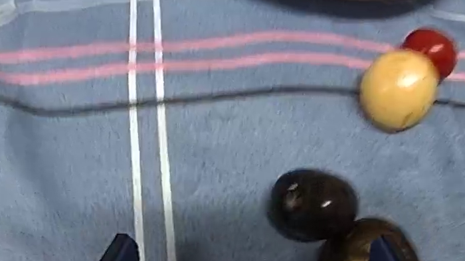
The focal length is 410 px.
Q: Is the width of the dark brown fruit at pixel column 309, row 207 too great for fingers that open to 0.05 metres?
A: no
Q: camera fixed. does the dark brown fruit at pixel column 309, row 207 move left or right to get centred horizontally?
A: left
